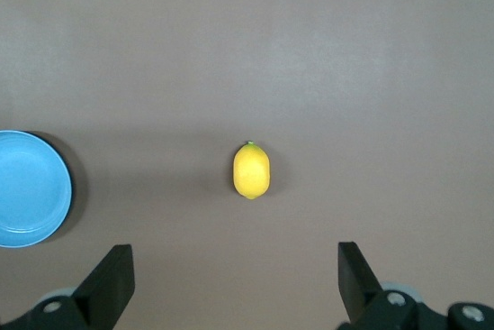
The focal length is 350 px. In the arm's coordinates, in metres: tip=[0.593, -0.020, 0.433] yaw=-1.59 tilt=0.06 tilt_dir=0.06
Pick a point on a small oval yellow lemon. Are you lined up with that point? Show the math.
Small oval yellow lemon: at (250, 161)
Spot straight below the gripper: (252, 140)
Offset right in the image ≈ -0.002 m
Offset up in the image ≈ -0.028 m
Image right, in the arm's axes = (cos(yaw), sin(yaw)) = (cos(-1.59), sin(-1.59)) = (-0.019, -1.000)
Image up, in the arm's axes = (-sin(yaw), cos(yaw)) = (1.000, -0.019)
Move = offset right * image right + offset up * image up = -0.002 * (-0.019, -1.000) + (-0.028) * (1.000, -0.019) = (-0.028, 0.003) m
Goal = tip + move = (0.593, -0.020) + (-0.028, 0.003) = (0.565, -0.017) m
Length of the move = sqrt((-0.028)^2 + 0.003^2) = 0.028 m
Lined up (within 0.02 m)? 0.028 >= 0.02, so no
